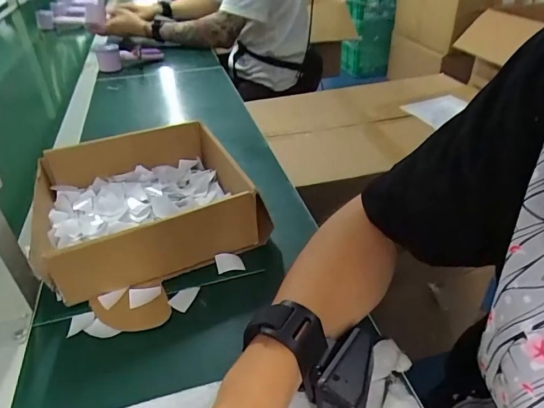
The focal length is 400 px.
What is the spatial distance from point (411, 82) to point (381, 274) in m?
0.827

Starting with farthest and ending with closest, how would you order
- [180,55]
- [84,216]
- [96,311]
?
[180,55] → [84,216] → [96,311]

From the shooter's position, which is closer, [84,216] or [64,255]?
[64,255]

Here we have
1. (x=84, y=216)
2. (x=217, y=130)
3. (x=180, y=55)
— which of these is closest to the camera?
(x=84, y=216)

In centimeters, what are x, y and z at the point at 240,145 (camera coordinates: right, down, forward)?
(-5.3, -9.5, 66.1)

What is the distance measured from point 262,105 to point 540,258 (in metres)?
0.790

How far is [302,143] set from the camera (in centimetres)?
83.4

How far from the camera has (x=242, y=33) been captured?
1.235 meters

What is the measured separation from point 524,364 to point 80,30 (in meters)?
1.582

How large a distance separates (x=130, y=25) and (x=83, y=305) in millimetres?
999

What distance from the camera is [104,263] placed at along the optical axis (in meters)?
0.369

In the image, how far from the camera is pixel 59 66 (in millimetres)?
2459

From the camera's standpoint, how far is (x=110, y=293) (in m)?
0.388

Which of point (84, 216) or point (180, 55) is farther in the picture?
point (180, 55)

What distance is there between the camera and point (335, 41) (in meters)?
1.740

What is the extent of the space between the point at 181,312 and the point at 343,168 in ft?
1.859

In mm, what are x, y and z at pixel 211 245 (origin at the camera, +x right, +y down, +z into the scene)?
(-63, 43, 417)

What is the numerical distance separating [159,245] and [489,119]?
293 millimetres

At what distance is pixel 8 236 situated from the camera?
1.172 ft

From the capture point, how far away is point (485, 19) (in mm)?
1745

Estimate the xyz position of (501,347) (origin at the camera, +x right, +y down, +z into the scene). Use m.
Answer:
(0.137, 0.086, 0.242)

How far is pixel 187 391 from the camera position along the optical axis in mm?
302

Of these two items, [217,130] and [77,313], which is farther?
[217,130]
